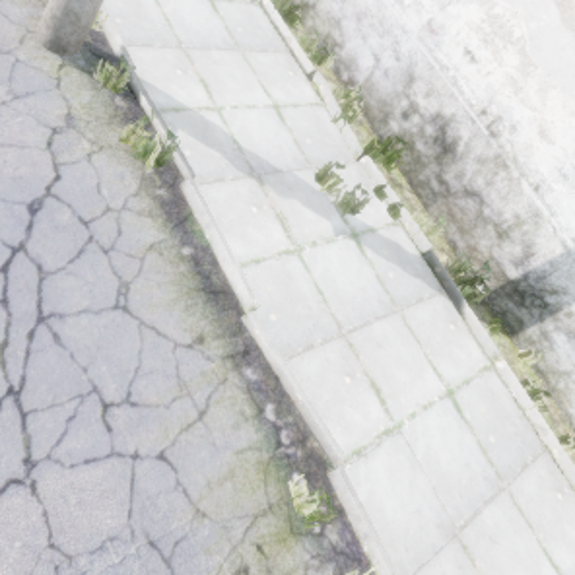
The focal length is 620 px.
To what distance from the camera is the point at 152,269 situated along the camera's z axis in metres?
5.62

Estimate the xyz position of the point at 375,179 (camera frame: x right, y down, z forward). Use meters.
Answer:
(1.15, -1.49, 8.32)

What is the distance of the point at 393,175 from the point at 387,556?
4912mm

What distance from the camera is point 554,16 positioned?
6999mm

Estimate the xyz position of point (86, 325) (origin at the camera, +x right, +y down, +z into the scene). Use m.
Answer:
(-1.63, 0.27, 5.00)

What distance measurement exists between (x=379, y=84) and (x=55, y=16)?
474cm

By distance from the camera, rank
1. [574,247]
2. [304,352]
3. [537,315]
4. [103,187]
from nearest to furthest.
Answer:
[103,187] → [304,352] → [574,247] → [537,315]

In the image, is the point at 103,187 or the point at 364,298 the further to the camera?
the point at 364,298

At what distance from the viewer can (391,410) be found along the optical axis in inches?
259

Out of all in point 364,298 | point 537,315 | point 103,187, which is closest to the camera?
point 103,187

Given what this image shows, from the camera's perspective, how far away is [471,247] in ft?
27.8

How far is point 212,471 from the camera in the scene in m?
5.13

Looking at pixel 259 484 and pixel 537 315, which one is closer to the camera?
pixel 259 484

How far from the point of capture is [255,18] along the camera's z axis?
8.70 metres

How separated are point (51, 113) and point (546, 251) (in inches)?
233

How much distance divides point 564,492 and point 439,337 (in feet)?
6.63

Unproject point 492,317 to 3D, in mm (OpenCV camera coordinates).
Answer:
(2568, 290, 8413)

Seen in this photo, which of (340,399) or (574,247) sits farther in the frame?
(574,247)

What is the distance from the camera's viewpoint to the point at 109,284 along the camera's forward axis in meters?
5.29

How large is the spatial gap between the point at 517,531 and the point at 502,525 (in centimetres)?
20

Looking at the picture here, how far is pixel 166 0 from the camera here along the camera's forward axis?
7643 mm

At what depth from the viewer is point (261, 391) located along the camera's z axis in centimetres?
575

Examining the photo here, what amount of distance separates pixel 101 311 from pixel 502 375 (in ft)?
16.1
